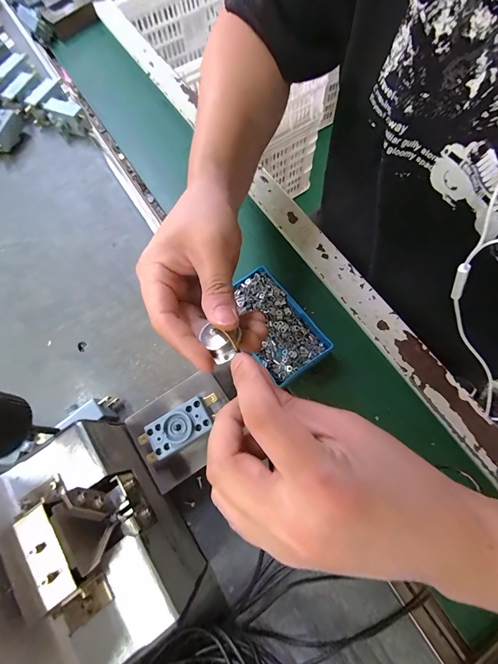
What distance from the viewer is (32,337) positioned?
0.31 metres

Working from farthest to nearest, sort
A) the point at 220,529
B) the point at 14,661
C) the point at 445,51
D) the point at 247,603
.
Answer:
1. the point at 220,529
2. the point at 247,603
3. the point at 445,51
4. the point at 14,661

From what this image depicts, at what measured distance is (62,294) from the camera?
0.32 m

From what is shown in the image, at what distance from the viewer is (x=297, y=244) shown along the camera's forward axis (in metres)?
0.36

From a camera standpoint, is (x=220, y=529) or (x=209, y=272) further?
(x=220, y=529)

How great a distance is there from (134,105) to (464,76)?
0.43 meters

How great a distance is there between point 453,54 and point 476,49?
0.58 inches

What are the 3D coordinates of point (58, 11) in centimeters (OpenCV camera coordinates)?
(-30.5, -51.3, 49.5)

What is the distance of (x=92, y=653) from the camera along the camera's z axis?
15.8 centimetres

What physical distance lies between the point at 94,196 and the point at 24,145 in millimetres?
132

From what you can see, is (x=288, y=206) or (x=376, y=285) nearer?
(x=376, y=285)

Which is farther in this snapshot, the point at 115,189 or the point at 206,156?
the point at 115,189

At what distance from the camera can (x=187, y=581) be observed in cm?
19.4

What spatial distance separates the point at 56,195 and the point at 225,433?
365 millimetres

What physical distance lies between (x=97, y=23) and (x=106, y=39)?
1.26 inches

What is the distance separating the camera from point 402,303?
1.098ft

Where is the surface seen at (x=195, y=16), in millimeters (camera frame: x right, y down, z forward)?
(-151, -885, 867)

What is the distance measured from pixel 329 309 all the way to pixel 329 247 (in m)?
0.08

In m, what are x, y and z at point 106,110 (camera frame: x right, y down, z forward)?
(-0.205, -0.317, 0.443)

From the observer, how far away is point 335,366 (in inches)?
12.35

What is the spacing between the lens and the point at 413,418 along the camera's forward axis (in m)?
0.29

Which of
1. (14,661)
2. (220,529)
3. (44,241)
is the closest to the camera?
(14,661)

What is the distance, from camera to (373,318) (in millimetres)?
325
